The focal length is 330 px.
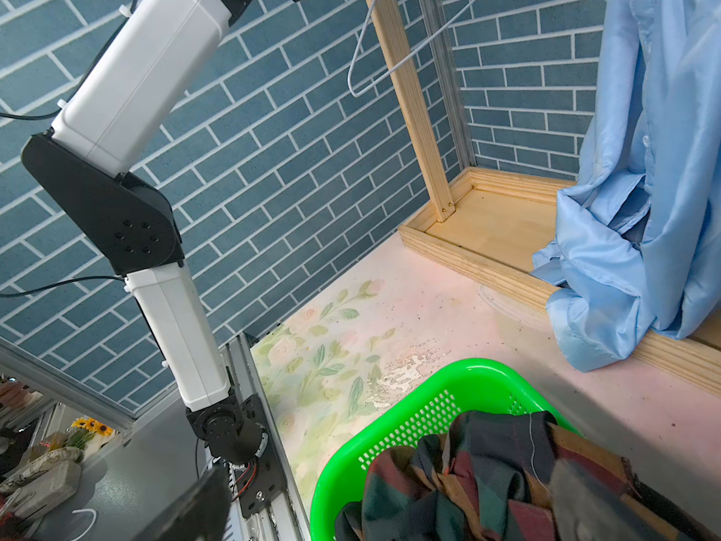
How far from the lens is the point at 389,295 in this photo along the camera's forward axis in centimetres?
67.4

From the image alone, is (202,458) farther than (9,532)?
No

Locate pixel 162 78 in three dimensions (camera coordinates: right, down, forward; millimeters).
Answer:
(-169, -152, 304)

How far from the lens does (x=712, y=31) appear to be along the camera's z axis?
0.179 meters

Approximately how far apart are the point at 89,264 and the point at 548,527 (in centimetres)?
76.9

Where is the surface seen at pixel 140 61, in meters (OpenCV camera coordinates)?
(-0.180, -0.160, 0.295)

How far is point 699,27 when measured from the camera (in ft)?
0.613

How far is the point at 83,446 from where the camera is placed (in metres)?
0.757

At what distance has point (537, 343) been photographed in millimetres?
458

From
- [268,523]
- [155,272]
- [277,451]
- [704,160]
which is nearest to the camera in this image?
[704,160]

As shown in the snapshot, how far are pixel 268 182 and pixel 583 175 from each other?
575mm

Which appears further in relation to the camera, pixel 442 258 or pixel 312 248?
pixel 312 248

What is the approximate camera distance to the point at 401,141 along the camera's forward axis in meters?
0.814

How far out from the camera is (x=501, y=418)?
304mm

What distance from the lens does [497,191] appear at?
2.395 feet

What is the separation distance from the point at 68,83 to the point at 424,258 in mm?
638

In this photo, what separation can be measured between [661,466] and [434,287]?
0.396 metres

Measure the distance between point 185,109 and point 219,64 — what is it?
9.5 centimetres

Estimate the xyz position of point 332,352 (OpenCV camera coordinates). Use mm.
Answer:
(-52, 149, 631)

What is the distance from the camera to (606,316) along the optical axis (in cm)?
35.3

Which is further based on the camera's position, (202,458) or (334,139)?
(334,139)

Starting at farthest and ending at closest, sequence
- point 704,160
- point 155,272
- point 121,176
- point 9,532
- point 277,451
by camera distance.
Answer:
1. point 9,532
2. point 277,451
3. point 155,272
4. point 121,176
5. point 704,160

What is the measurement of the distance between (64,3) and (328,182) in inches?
17.99
